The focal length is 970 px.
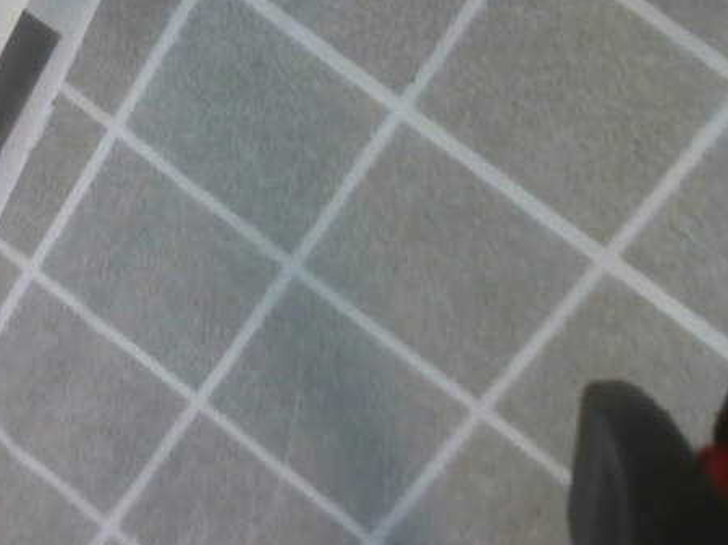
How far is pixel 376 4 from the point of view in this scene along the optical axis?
0.618 ft

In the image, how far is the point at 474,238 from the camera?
19.3 cm

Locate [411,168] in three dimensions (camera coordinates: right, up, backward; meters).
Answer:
(0.009, 0.020, -0.193)

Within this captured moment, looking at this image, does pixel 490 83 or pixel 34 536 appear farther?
pixel 34 536

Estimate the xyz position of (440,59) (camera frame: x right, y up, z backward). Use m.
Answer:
(0.015, 0.041, -0.188)

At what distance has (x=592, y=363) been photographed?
193 millimetres

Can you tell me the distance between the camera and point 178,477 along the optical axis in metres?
0.219

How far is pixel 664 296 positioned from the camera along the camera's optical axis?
0.188 metres

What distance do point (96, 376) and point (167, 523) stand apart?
37 mm

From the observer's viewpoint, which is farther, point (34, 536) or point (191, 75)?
point (34, 536)

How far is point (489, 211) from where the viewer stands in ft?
0.629

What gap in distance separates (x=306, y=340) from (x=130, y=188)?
5.0 centimetres

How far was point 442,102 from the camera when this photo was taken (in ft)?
0.622

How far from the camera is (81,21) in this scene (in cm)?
20.1

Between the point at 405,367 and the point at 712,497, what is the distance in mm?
115

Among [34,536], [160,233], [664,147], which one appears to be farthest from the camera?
[34,536]

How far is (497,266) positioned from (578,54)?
0.139 feet

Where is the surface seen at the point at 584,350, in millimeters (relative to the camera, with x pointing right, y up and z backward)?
(43, -15, -193)

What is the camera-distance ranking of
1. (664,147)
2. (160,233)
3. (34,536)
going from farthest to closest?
(34,536), (160,233), (664,147)

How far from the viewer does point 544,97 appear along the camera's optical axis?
0.185 meters

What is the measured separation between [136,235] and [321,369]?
0.049 metres

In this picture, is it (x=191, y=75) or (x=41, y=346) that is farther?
(x=41, y=346)
